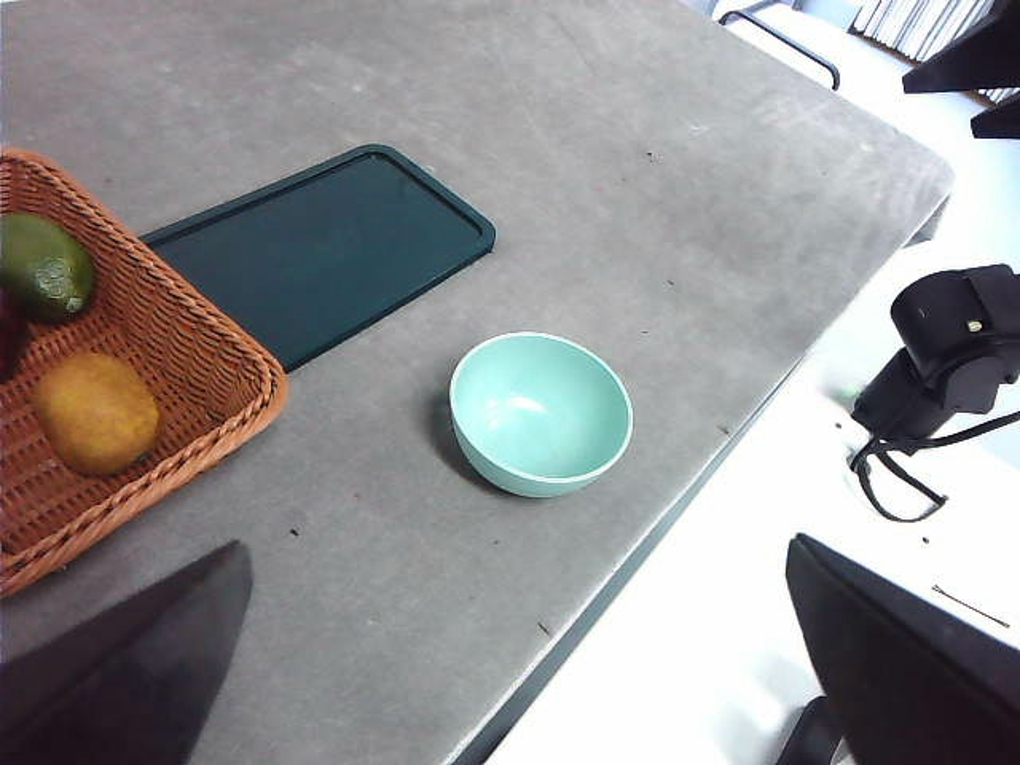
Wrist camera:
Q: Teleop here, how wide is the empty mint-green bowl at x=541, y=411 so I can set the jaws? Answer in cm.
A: 11.8 cm
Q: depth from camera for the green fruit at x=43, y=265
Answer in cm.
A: Approximately 43.9 cm.
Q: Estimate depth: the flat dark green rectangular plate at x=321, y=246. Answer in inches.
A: I'd estimate 22.8 in.
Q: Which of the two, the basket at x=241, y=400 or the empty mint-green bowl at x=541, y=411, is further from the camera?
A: It would be the empty mint-green bowl.
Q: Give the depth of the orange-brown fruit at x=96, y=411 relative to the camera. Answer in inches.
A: Looks like 15.5 in.
